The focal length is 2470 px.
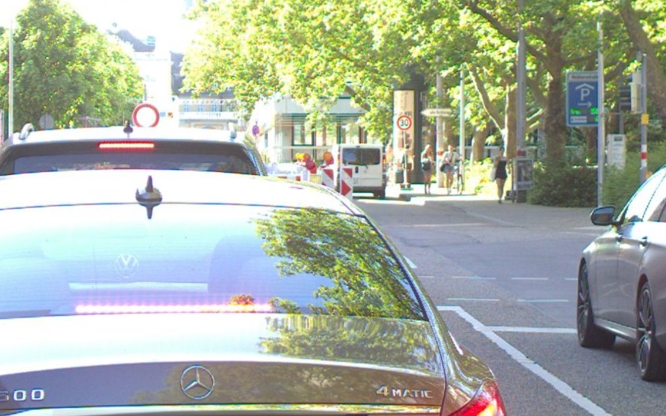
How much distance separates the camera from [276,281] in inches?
252

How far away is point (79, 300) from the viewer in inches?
259

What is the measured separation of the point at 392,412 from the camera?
581cm

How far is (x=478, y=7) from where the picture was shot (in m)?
69.4

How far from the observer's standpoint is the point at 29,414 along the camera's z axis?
566 centimetres
